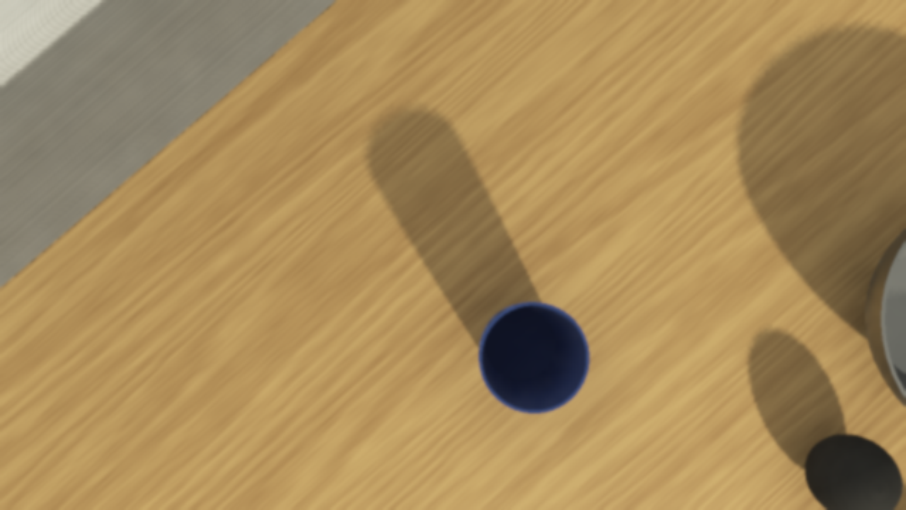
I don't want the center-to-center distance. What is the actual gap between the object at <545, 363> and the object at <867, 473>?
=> 0.14 m
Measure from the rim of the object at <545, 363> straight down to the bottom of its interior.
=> 0.06 m
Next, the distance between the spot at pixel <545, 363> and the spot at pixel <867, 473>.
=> 0.16 m
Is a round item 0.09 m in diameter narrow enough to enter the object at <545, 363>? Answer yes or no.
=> No
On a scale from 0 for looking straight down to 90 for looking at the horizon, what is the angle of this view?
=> 2°
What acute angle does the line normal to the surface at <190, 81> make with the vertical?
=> 90°
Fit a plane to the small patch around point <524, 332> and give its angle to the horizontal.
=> 0°
